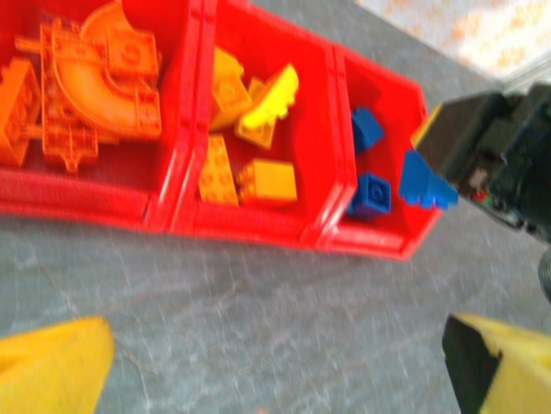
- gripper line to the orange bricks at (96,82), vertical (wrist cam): 5.0 centimeters up
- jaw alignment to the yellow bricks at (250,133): 2.3 centimeters left / 0.1 centimeters up
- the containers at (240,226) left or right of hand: left
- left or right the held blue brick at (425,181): right
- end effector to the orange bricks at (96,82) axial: 16.8 centimeters
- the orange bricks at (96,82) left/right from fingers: 12.1 centimeters left
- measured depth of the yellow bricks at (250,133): 30.0 centimeters
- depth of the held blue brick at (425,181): 25.2 centimeters
